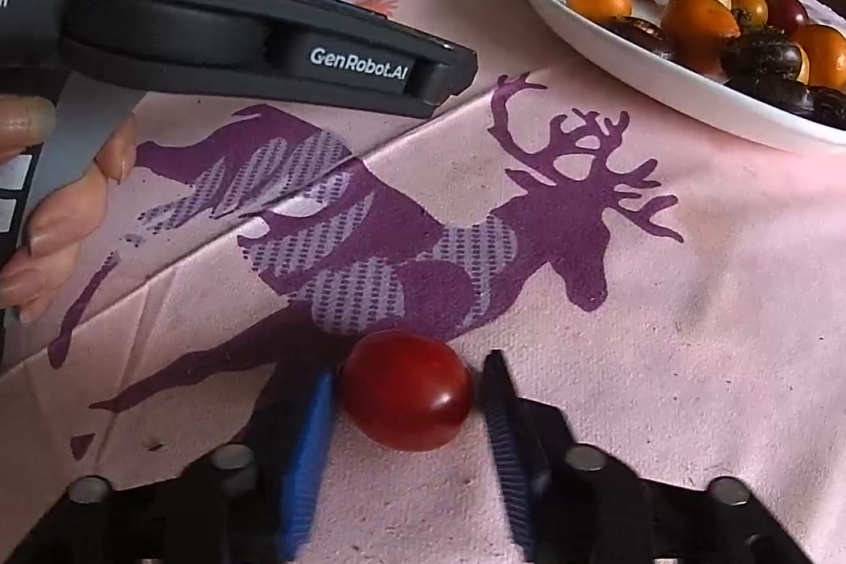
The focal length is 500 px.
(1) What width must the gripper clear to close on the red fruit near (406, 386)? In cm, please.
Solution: 3.2 cm
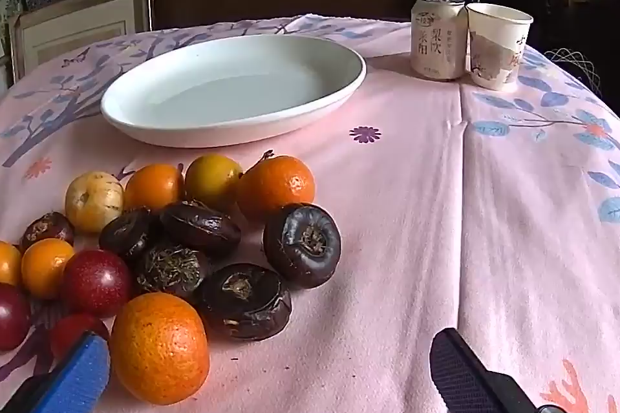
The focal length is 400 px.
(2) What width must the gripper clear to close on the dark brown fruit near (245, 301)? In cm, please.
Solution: 4.3 cm
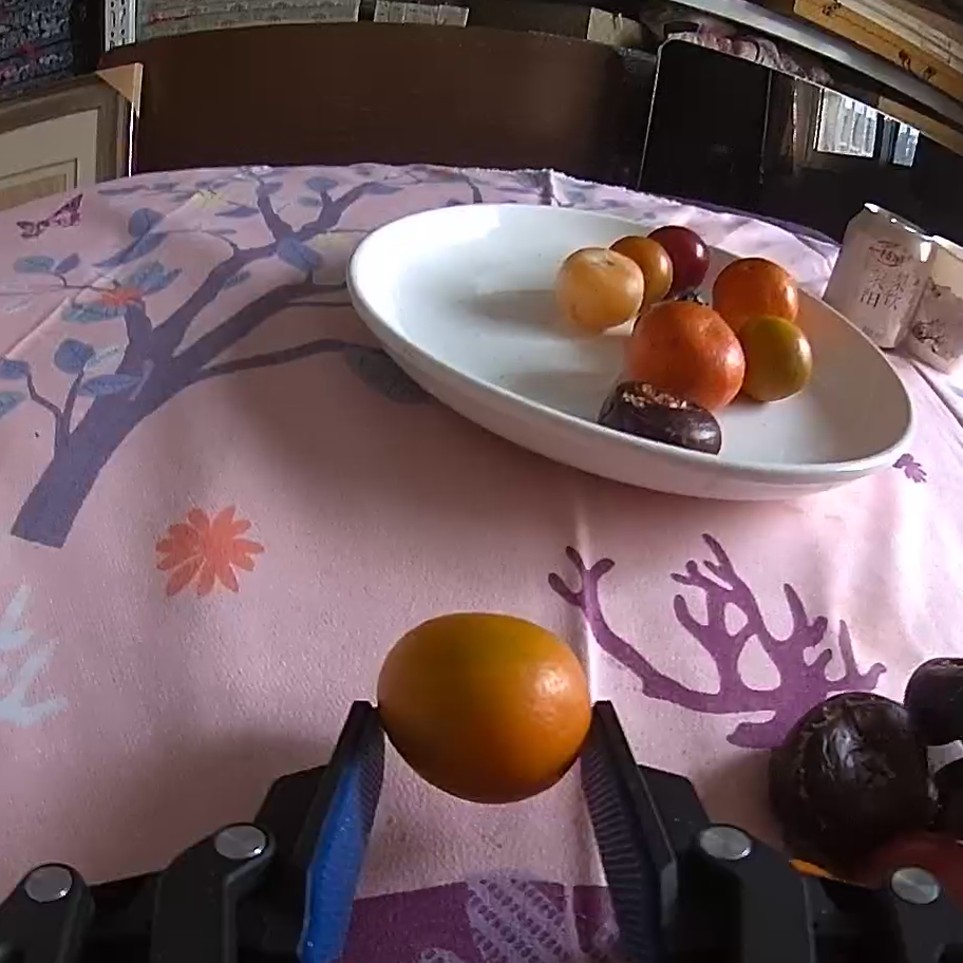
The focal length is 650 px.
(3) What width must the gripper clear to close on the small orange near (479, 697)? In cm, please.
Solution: 3.7 cm
